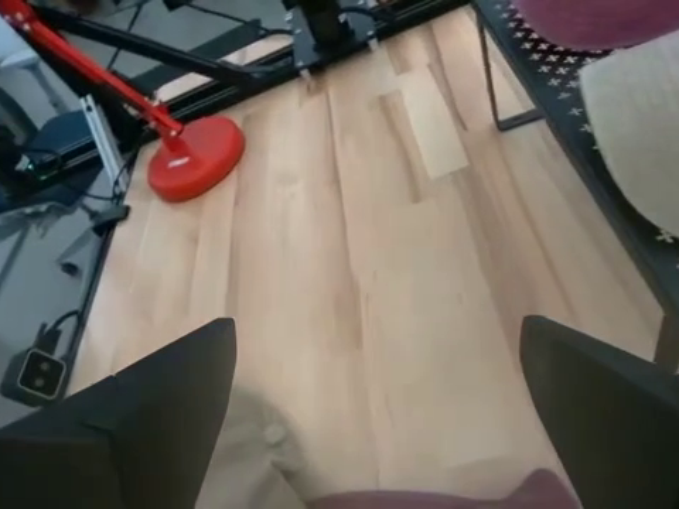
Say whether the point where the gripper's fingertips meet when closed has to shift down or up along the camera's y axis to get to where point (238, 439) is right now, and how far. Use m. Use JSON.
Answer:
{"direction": "down", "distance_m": 0.118}

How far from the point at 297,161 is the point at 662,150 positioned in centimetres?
43.2

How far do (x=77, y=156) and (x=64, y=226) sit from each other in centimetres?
117.8

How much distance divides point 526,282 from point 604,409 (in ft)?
0.992

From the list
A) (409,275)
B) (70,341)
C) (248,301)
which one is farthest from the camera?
(70,341)

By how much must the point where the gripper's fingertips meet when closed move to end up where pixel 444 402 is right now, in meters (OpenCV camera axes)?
(0.066, 0.088, 0.222)

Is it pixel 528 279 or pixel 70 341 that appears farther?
pixel 70 341

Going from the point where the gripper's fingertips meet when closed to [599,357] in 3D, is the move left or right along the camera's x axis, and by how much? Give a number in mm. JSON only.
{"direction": "right", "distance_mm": 37}

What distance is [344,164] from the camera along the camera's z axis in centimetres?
53.2

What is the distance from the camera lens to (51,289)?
6.966 ft

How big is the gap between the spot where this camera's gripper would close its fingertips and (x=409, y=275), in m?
0.303

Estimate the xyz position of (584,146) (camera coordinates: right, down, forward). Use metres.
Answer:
(0.132, -0.058, 0.245)

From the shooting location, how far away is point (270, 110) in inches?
26.41

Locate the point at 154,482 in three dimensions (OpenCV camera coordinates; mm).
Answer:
(-28, 35, 69)

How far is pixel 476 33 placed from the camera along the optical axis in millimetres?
589

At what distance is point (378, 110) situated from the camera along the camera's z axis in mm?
570

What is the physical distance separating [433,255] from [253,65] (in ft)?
1.637

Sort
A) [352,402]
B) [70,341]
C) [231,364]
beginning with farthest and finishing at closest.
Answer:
[70,341] → [352,402] → [231,364]

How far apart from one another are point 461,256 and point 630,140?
0.694 ft

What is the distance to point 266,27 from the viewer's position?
2.715ft

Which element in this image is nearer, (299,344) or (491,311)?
(491,311)

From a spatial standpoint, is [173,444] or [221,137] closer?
[173,444]

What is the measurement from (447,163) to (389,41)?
0.286 m

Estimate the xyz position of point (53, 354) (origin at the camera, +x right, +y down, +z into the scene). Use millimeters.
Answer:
(-309, 107, 488)

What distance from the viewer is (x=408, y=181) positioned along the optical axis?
477 mm

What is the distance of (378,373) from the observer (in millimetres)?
363

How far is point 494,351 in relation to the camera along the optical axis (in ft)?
1.115
